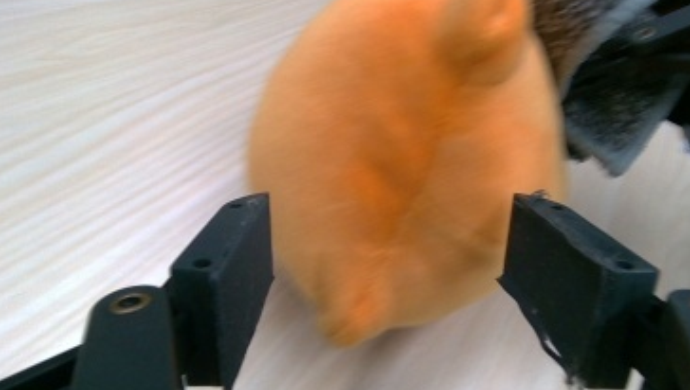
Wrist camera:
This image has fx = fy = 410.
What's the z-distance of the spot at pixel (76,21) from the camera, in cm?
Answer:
Maybe 28.3 centimetres.
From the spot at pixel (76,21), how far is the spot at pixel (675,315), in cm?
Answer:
The distance is about 34.8 centimetres.
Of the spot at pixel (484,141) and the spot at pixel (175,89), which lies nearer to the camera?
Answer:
Pretty sure it's the spot at pixel (484,141).
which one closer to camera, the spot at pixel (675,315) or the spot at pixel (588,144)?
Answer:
The spot at pixel (675,315) is in front.
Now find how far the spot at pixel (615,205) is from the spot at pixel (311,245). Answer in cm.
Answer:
~23.6 centimetres
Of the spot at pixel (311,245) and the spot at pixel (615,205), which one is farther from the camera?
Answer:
The spot at pixel (615,205), by depth.
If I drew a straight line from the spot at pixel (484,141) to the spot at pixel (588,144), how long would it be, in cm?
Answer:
8.0 centimetres or so.
